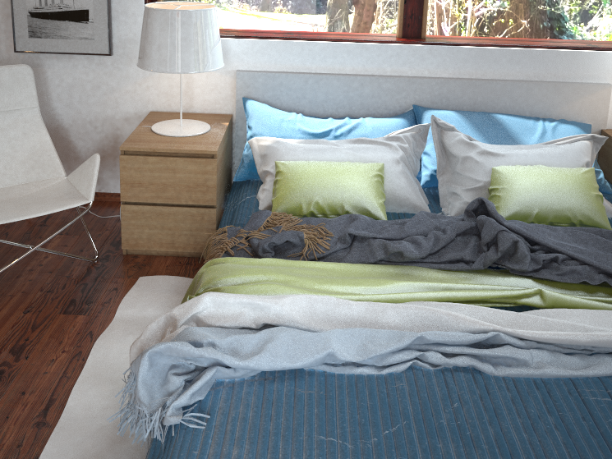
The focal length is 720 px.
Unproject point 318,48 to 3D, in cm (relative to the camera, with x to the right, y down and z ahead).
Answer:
(6, -90, 351)

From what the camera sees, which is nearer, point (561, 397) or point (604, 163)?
point (561, 397)

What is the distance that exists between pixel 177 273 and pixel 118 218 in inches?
26.6

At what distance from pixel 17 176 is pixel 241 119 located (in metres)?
1.10

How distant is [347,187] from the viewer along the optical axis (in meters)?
2.93

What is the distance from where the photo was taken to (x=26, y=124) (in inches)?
130

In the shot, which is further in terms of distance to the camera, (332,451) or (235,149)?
(235,149)

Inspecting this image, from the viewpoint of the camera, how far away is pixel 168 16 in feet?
9.82

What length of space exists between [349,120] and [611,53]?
1.35 m

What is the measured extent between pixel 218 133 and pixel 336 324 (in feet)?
4.63

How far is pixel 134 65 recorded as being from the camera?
3.56 metres

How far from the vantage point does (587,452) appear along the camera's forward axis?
183cm

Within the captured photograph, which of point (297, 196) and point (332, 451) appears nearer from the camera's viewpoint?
point (332, 451)

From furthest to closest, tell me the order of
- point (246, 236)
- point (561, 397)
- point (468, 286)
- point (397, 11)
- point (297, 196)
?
1. point (397, 11)
2. point (297, 196)
3. point (246, 236)
4. point (468, 286)
5. point (561, 397)

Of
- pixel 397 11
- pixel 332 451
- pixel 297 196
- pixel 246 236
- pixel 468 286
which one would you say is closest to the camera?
pixel 332 451

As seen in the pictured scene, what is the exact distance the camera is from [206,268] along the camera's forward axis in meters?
2.47

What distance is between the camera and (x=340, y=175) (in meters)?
2.97

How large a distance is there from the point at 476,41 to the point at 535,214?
1092 millimetres

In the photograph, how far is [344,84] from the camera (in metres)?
3.55

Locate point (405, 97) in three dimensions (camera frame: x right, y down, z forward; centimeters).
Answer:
(50, -66, 358)

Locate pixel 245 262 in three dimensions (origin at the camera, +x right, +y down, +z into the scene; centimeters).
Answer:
(-20, 11, 245)

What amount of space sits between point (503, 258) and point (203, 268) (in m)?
1.00

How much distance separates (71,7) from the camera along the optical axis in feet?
11.2
